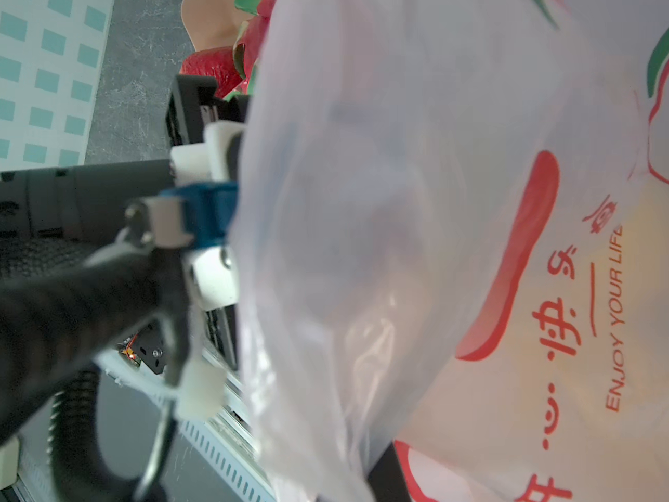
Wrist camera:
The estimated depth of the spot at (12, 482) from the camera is 83.0cm.
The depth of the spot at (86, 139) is 71.0cm.
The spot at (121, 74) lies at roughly 57.7cm from the camera.
